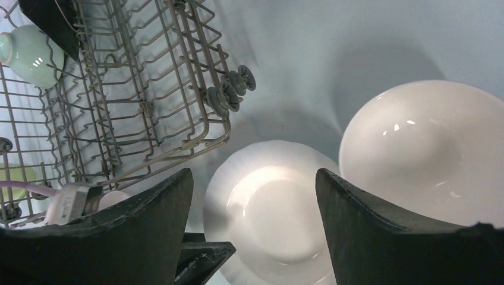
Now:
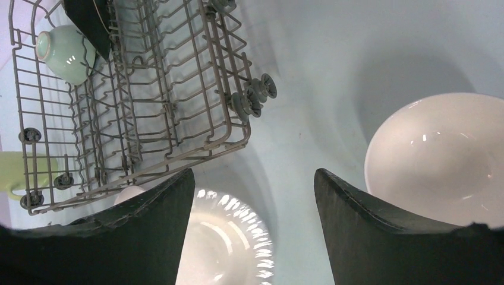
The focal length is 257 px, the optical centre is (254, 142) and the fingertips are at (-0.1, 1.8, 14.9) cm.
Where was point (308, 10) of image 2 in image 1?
out of view
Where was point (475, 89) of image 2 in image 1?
[446, 77]
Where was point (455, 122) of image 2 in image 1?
[427, 110]
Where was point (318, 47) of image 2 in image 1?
[295, 34]
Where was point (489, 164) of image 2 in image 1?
[460, 150]
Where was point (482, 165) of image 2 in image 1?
[453, 152]
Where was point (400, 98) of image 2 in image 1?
[374, 86]
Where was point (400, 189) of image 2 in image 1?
[376, 179]
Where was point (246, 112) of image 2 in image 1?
[223, 107]
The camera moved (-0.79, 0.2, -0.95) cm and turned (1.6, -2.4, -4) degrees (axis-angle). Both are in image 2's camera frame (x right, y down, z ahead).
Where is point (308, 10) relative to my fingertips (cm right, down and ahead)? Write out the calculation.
Same point in image 1: out of view, so can't triangulate
Estimated depth ≈ 29.9 cm
Right of the camera = (x − centre x) × depth ÷ focal length = (308 − 254) × 29.9 ÷ 257 = 6.3 cm
Down from the camera = (y − centre y) × depth ÷ focal length = (10 − 142) × 29.9 ÷ 257 = -15.4 cm
Offset = (right, down, depth) − fingertips = (6.3, -15.4, 29.9) − (-0.1, 1.8, 14.9) = (6.4, -17.2, 15.0) cm
Between the fingers? no
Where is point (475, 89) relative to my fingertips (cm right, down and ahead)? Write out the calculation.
Same point in image 1: (446, 77)
Lens distortion: small
Corrected for the turn = (446, 77) rotated by (-1.6, 2.4, 4) degrees = (466, 97)
Disparity in x = 466 − 475 = -9 px, too small to triangulate
Estimated depth ≈ 22.4 cm
Right of the camera ≈ 19.6 cm
Down from the camera ≈ -4.7 cm
Offset = (right, down, depth) − fingertips = (19.6, -4.7, 22.4) − (-0.1, 1.8, 14.9) = (19.7, -6.5, 7.5) cm
Between the fingers? no
